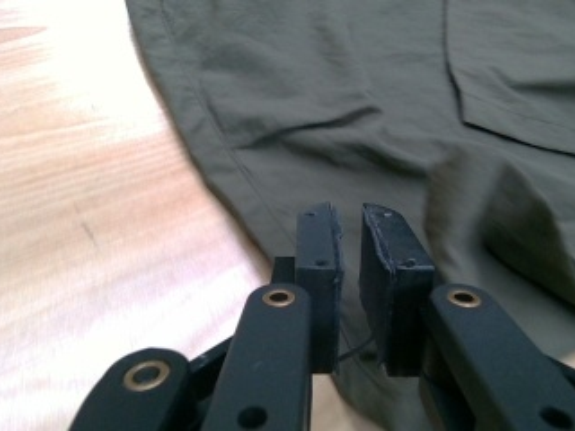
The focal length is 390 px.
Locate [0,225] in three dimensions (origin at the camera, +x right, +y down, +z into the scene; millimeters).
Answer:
(-100, 3, 143)

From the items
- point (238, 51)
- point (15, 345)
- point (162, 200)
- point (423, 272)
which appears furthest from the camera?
point (238, 51)

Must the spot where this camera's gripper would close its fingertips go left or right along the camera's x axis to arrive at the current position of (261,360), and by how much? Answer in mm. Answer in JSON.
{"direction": "left", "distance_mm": 21}

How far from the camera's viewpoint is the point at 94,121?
0.171m

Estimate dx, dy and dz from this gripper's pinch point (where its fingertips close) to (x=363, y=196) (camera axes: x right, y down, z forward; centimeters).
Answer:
(1.8, -1.6, 6.5)

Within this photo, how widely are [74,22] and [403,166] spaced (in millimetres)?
175

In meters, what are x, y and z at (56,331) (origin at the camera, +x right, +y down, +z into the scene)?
(-0.074, 0.037, 0.129)

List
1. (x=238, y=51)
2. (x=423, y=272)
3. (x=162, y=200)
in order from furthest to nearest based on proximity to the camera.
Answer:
(x=238, y=51)
(x=162, y=200)
(x=423, y=272)

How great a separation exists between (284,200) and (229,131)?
0.139 feet

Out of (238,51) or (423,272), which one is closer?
(423,272)

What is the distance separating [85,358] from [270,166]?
10.1 centimetres

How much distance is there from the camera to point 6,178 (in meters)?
0.152

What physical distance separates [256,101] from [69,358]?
0.132 metres

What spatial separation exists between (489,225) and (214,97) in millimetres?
141

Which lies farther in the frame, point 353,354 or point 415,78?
point 415,78

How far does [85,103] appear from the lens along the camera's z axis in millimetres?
175

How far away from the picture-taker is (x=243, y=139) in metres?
0.180

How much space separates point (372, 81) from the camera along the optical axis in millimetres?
215

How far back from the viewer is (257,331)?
2.49 inches

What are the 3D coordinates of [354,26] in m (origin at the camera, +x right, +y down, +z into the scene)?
(0.042, -0.117, 0.238)

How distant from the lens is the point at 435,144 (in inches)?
7.70

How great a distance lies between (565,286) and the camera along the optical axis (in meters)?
0.163

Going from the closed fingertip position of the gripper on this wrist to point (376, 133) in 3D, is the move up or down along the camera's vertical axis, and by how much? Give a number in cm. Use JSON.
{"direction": "up", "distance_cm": 4.8}

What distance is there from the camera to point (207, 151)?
0.173 metres

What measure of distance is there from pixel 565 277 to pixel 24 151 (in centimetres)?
23.0

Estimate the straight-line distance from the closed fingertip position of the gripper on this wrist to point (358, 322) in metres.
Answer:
0.044

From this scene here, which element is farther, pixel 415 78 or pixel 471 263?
pixel 415 78
